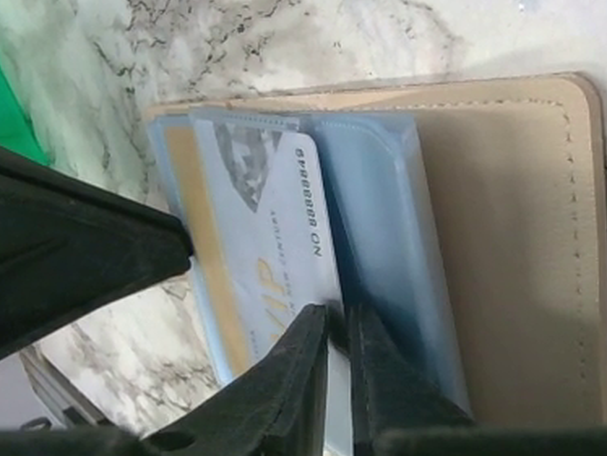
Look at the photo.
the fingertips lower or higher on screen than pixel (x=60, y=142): lower
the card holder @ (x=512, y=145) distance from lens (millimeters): 100
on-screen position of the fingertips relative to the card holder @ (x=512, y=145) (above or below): below
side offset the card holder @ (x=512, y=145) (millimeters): 29 to the right
